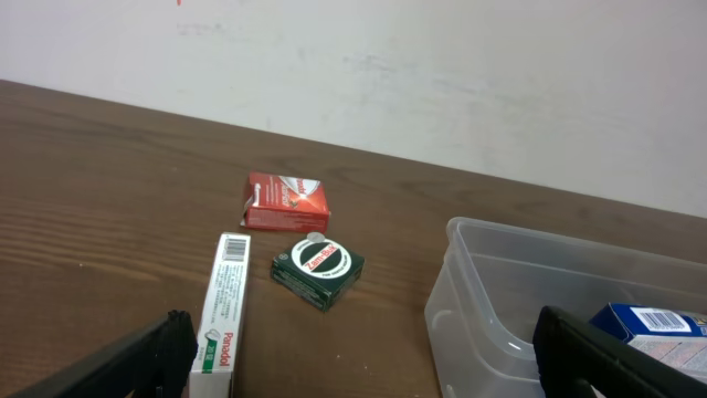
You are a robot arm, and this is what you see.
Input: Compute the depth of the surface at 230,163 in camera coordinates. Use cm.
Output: It's 48.7 cm away.
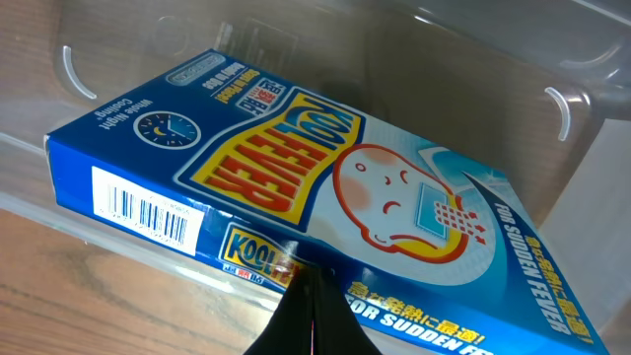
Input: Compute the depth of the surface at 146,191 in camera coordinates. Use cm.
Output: It's 8.8 cm away.
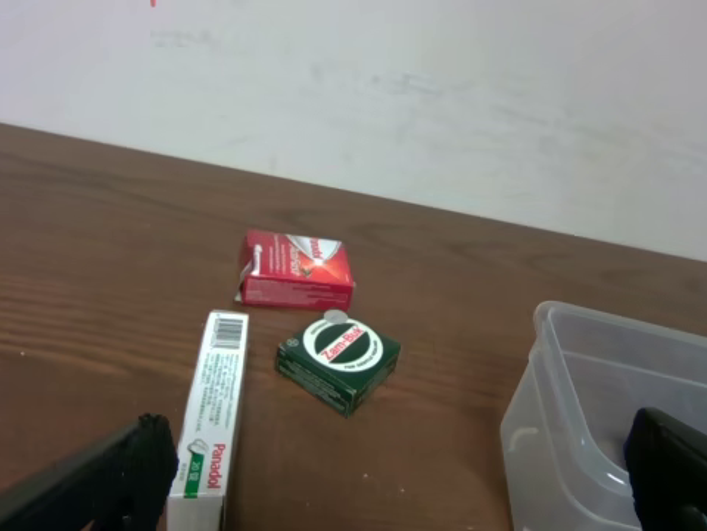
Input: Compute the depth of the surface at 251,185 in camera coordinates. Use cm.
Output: It's 57.4 cm away.
